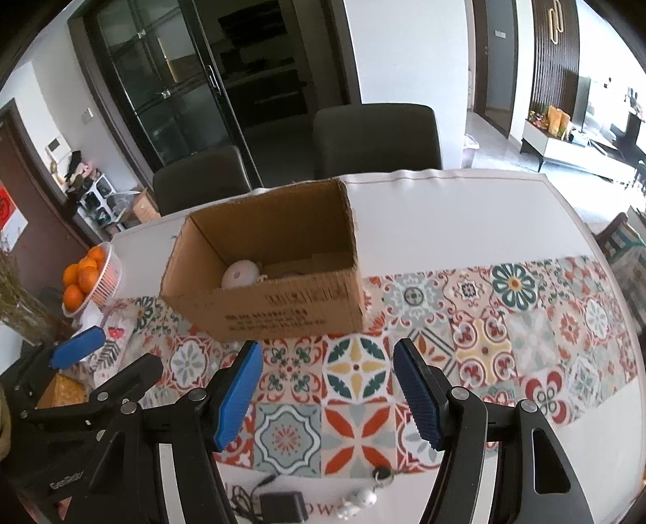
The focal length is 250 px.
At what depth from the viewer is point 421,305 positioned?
13.48 inches

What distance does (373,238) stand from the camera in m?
0.439

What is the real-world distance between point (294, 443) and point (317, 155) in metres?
0.715

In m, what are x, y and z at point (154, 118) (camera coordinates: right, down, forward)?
(-1.105, -0.964, 1.188)

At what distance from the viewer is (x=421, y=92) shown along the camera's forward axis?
1.029 metres

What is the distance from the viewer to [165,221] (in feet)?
2.124

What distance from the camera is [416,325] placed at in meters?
0.326

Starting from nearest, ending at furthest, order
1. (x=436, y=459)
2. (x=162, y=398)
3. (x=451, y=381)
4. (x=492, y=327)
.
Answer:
(x=436, y=459), (x=451, y=381), (x=492, y=327), (x=162, y=398)

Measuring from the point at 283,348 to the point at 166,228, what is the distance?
1.724ft

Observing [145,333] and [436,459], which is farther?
[145,333]

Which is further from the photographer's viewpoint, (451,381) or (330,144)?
(330,144)

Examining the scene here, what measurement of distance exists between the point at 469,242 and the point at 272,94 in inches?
123.69

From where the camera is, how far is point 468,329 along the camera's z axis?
0.303 m

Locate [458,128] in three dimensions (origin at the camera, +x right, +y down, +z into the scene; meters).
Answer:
(0.777, -0.792, 1.175)

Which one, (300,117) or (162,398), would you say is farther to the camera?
(300,117)

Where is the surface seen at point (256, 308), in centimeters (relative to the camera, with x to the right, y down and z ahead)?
(-7.3, 5.0, 26.8)

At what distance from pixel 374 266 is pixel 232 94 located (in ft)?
10.738

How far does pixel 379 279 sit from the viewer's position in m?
0.385

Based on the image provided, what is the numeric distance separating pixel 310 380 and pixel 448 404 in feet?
0.884

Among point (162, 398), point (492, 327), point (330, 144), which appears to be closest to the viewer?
point (492, 327)

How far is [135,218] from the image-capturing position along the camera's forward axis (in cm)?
146.5

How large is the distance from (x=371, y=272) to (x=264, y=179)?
1.870 meters

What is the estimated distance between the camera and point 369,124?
0.637 m
